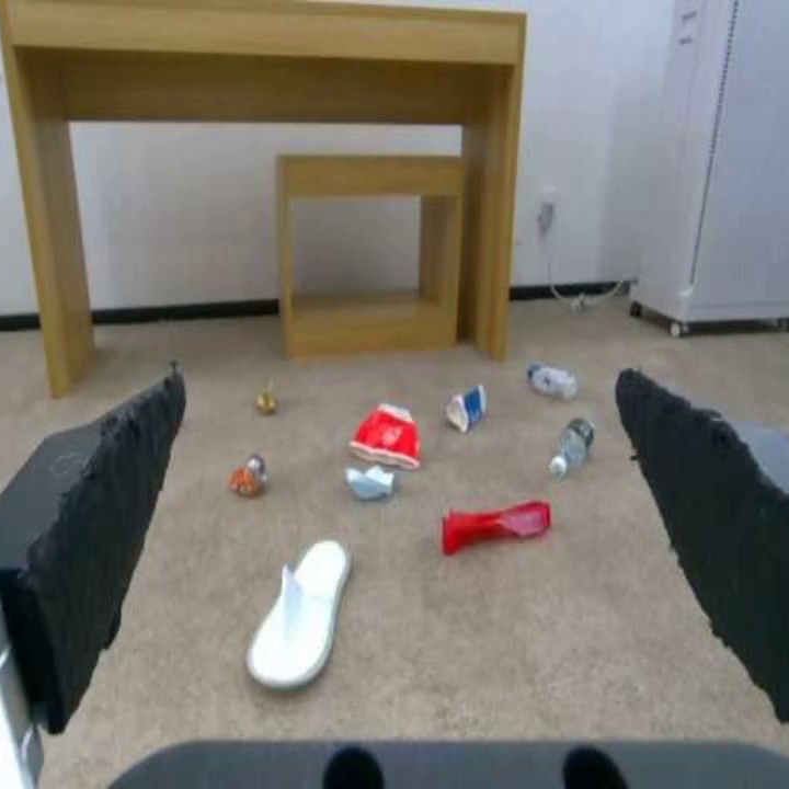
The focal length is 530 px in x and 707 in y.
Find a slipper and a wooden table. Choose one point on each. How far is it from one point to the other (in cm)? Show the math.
Slipper: at (302, 615), depth: about 73.7 cm
Wooden table: at (261, 90), depth: about 168.1 cm
Difference in the image plane: about 99.6 cm
Depth difference = 168.1 - 73.7 = 94.4 cm
Distance = sqrt(difference in the image plane^2 + depth difference^2) = sqrt(99.6^2 + 94.4^2) = 137.2 cm
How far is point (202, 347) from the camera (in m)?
1.799
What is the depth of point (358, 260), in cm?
213.9
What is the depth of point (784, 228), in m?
1.848
